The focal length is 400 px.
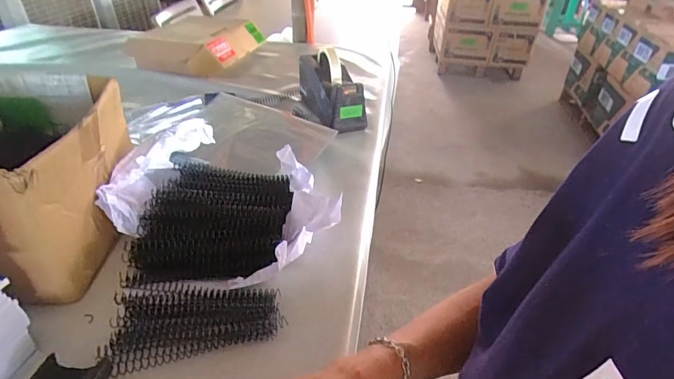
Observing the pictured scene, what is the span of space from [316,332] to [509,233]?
1432mm

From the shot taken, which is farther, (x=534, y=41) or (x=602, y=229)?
(x=534, y=41)

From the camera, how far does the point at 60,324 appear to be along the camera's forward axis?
0.403 metres

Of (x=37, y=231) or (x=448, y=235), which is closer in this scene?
(x=37, y=231)

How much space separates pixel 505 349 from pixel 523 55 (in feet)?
8.252

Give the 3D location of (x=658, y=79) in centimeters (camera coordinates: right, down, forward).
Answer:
(127.4, -43.4, 154.9)

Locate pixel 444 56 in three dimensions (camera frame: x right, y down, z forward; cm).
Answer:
(70.9, -87.4, 261.8)

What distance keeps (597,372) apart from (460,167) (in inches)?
74.48

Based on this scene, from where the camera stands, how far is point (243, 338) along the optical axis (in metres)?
0.388

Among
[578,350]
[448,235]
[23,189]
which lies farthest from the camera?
[448,235]

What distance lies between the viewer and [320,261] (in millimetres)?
483

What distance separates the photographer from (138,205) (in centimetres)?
48.2

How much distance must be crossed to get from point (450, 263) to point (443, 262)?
1.14 inches

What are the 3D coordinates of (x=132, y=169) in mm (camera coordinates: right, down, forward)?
(-246, -24, 484)

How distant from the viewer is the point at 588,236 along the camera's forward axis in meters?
0.221

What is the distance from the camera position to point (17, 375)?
35.7 centimetres

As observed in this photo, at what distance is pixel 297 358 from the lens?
0.375 metres

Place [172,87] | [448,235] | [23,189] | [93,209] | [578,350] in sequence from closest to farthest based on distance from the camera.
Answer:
[578,350] → [23,189] → [93,209] → [172,87] → [448,235]

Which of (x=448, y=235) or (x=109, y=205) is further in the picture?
(x=448, y=235)

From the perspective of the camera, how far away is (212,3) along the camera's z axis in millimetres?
1777

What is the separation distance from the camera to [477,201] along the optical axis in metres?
1.801

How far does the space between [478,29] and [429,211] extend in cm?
129.7

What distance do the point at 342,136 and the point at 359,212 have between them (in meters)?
0.205
